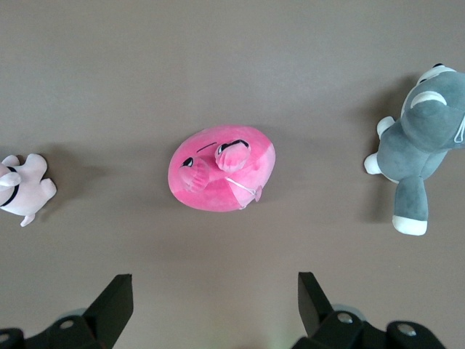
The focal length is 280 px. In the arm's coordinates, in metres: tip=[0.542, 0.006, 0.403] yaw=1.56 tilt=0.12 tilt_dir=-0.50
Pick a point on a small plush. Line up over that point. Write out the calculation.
Small plush: pixel (415, 143)
Where the gripper would land: (234, 177)
Gap right in the image: about 0.285 m
Gap up in the image: about 0.045 m
Image right, in the arm's axes = (cos(yaw), sin(yaw)) = (cos(1.56), sin(1.56)) = (0.011, 1.000)
Image up, in the arm's axes = (-sin(yaw), cos(yaw)) = (-1.000, 0.011)
Move = gap right * image right + gap up * image up = 0.285 * (0.011, 1.000) + 0.045 * (-1.000, 0.011) = (-0.042, 0.285) m
New position = tip + move = (0.542, 0.006) + (-0.042, 0.285) = (0.500, 0.291) m
Length of the move = sqrt((-0.042)^2 + 0.285^2) = 0.288 m
Lined up before the move (within 0.02 m)? 0.288 >= 0.02, so no
